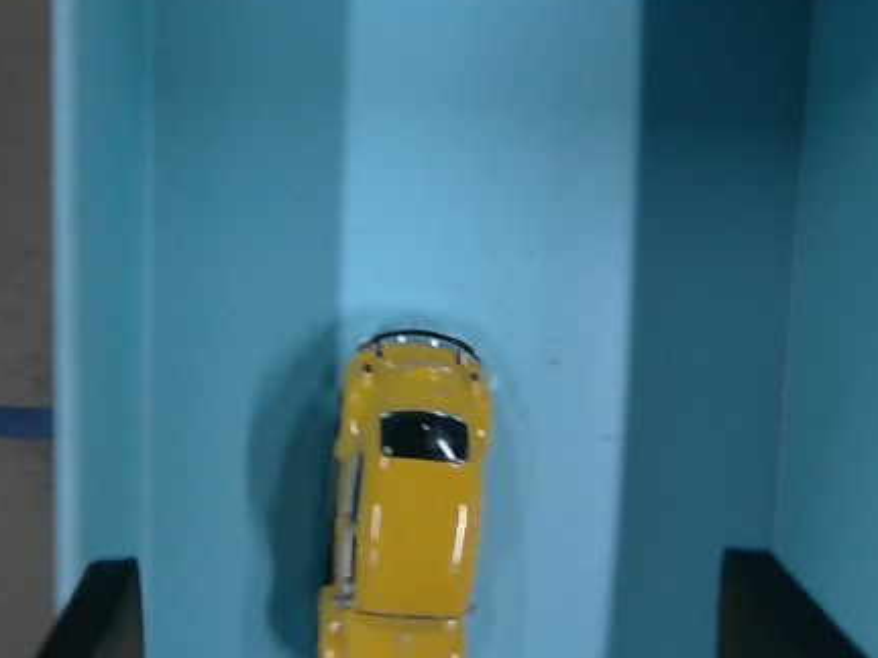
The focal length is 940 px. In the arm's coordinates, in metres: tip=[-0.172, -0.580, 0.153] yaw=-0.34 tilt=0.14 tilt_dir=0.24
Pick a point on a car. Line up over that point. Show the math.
Car: at (408, 546)
Spot straight below the gripper: (349, 422)
Error right in the picture ≈ 0.016 m
Error up in the picture ≈ -0.035 m
Picture right, in the arm's axes = (cos(yaw), sin(yaw)) = (cos(-0.34), sin(-0.34)) = (0.943, -0.333)
Picture up, in the arm's axes = (-sin(yaw), cos(yaw)) = (0.333, 0.943)
Move = error right * picture right + error up * picture up = 0.016 * (0.943, -0.333) + (-0.035) * (0.333, 0.943) = (0.003, -0.038) m
Target = tip + move = (-0.172, -0.580) + (0.003, -0.038) = (-0.169, -0.618) m
Distance to move = sqrt(0.003^2 + (-0.038)^2) = 0.038 m
Lined up already (within 0.02 m)? 0.038 >= 0.02, so no
